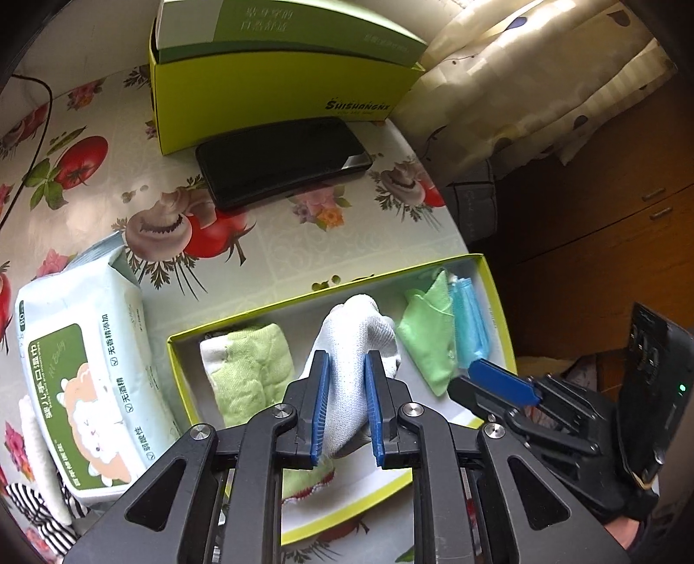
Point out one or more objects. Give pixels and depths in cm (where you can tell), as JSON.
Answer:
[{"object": "folded pale green towel", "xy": [249, 369], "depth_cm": 13.1}, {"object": "green label", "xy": [82, 390]}, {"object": "green microfibre cloth", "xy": [427, 334], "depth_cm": 21.3}, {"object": "black phone", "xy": [282, 160], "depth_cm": 21.2}, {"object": "white knitted work glove", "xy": [357, 342], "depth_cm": 12.0}, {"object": "light blue pleated face mask", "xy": [470, 323], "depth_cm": 22.1}]

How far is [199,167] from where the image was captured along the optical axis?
188mm

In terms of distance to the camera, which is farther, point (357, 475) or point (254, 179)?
point (254, 179)

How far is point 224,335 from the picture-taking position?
0.135m

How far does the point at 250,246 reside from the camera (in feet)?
0.632

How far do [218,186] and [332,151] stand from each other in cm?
11.6

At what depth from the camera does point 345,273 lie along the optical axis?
0.220m

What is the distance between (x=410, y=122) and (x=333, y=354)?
1.105 ft

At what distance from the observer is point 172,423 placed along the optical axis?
4.45 inches

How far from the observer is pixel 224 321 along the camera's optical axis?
13.9cm

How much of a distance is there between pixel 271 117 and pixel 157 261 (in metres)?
0.167

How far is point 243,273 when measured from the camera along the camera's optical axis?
7.30 inches

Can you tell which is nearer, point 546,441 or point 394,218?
point 546,441

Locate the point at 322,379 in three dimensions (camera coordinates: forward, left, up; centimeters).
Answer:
(10.0, 0.9, -3.4)

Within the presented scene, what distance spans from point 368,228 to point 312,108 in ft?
0.459

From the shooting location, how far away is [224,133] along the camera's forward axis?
197mm

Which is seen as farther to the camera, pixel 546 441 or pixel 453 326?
pixel 453 326

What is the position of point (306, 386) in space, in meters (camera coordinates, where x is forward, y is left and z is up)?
(0.095, 0.015, -0.036)
